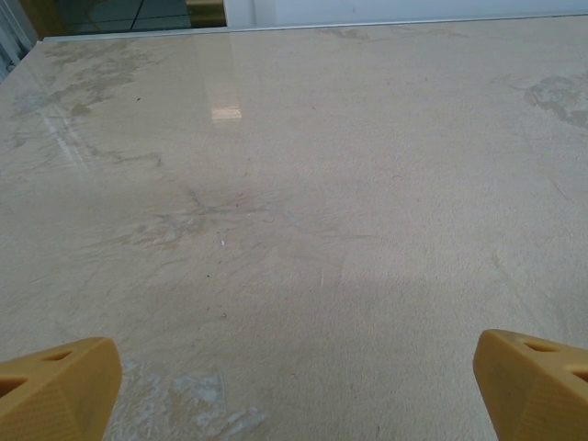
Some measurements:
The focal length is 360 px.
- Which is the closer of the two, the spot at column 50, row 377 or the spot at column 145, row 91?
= spot at column 50, row 377
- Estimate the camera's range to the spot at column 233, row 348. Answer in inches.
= 6.4
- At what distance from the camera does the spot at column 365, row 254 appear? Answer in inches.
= 7.6
